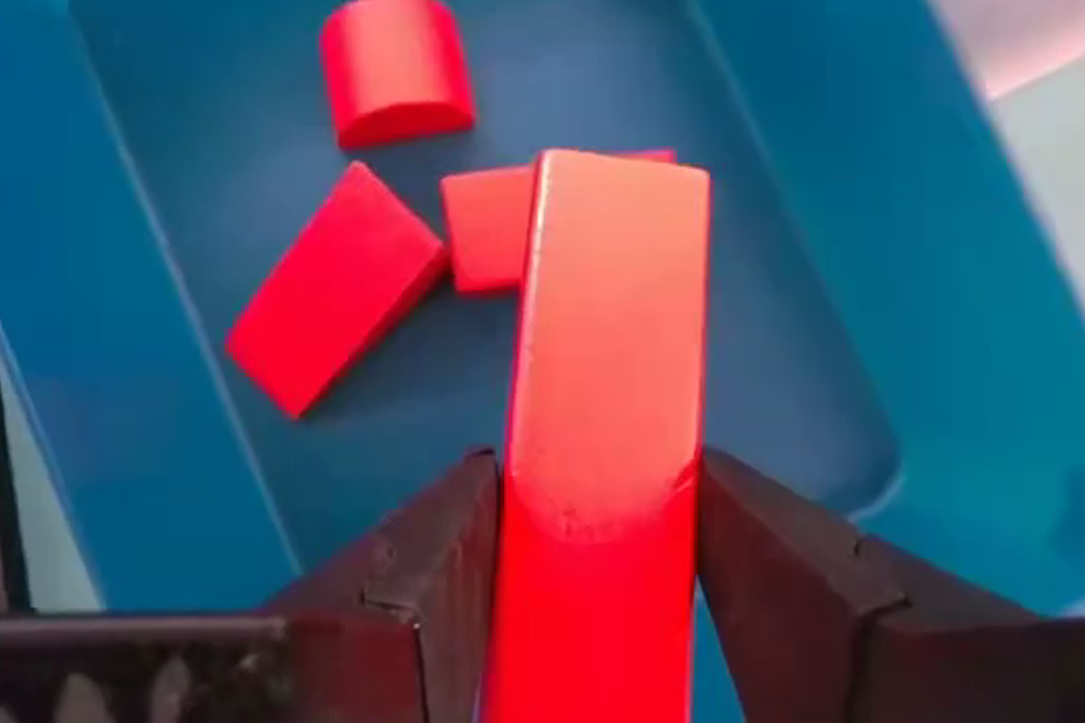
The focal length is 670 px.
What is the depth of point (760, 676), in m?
0.08
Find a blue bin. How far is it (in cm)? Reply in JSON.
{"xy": [114, 104], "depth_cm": 18.5}
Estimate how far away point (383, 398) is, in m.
0.18
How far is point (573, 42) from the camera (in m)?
0.20
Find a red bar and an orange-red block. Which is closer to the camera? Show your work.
Red bar: pixel (484, 196), depth ~ 17.0 cm
Orange-red block: pixel (596, 559), depth ~ 9.3 cm
Comparison: 9.3 < 17.0
Answer: orange-red block
